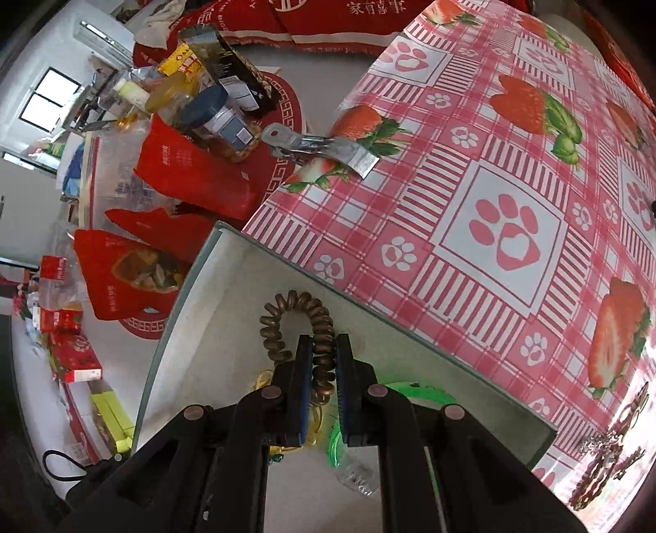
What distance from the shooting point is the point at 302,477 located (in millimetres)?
118

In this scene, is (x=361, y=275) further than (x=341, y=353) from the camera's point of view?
Yes

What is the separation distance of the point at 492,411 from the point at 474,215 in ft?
0.340

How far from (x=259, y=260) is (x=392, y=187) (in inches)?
3.53

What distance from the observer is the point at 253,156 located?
1.366 feet

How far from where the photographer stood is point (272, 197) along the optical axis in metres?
0.163

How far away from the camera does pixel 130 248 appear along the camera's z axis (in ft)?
1.067

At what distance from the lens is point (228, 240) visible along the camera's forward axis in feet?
0.442

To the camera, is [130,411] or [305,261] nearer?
[305,261]

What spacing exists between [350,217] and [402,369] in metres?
0.088

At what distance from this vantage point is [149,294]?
328 mm

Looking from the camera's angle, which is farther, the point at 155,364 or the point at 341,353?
the point at 155,364

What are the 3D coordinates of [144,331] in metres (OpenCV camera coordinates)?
(-0.404, 0.117, 0.464)

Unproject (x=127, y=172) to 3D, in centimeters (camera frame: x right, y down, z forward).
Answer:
(-39.9, -22.2, 36.9)

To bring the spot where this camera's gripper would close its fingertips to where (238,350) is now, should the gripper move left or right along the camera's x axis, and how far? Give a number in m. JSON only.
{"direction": "left", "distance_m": 0.052}

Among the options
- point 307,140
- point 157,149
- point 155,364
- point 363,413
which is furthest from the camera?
point 157,149

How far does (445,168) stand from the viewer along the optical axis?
0.412 feet

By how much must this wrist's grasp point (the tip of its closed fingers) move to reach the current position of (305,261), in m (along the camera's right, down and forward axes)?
(-0.011, -0.048, 0.020)

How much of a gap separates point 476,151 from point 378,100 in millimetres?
81

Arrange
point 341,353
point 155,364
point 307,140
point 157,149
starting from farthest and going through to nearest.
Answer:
point 157,149, point 307,140, point 155,364, point 341,353

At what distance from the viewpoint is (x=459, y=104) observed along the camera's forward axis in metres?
0.125

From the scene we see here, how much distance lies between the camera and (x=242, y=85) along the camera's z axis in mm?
341

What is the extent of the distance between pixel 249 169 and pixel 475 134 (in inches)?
15.30

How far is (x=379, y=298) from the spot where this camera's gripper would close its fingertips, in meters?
0.040

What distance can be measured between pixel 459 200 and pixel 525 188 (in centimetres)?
4.8

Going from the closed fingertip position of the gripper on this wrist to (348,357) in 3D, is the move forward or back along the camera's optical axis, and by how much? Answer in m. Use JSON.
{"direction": "back", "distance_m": 0.034}

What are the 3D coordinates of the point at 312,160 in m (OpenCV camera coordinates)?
(-0.006, -0.080, 0.156)
